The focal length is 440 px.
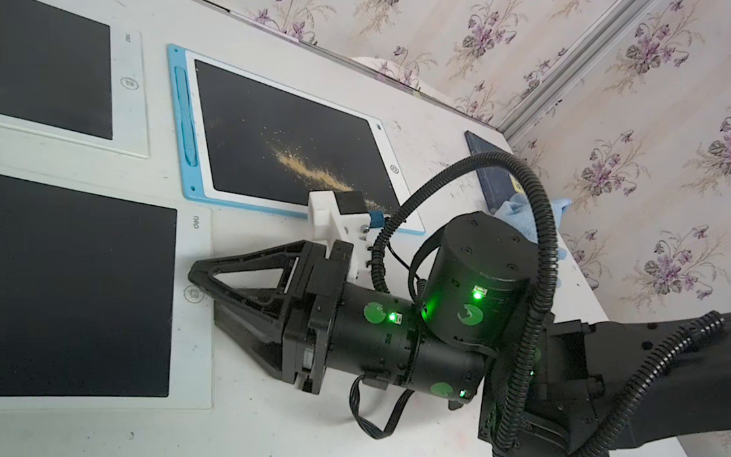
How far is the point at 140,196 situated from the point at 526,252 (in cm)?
28.6

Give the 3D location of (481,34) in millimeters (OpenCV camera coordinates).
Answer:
(214, -329, 800)

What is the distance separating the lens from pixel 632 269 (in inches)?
30.98

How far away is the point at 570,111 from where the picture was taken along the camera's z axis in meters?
0.91

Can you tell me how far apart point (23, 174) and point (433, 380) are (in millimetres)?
300

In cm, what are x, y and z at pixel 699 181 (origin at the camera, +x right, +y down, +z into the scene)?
(57.6, -7.6, 72.0)

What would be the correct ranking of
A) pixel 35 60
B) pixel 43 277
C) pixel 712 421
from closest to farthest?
pixel 712 421, pixel 43 277, pixel 35 60

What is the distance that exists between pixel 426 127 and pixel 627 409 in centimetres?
56.5

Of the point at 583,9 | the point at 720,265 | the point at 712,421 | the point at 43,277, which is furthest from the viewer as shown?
the point at 583,9

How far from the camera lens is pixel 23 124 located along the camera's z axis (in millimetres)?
333

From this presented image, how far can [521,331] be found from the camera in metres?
0.25

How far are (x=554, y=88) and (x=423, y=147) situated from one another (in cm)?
41.9

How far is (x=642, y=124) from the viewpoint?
2.620 ft

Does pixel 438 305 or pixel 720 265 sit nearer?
pixel 438 305

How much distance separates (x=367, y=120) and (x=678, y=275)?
59.4 centimetres

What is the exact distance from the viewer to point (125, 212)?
0.34m

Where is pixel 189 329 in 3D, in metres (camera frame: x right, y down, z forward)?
(-0.120, 0.066, 0.314)

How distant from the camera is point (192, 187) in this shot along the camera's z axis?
384 millimetres

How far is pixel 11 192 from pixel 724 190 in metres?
0.91

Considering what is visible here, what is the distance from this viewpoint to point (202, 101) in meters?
0.45

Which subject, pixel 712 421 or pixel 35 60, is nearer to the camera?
pixel 712 421

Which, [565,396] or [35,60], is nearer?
[565,396]

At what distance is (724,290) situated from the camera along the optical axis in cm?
67.6
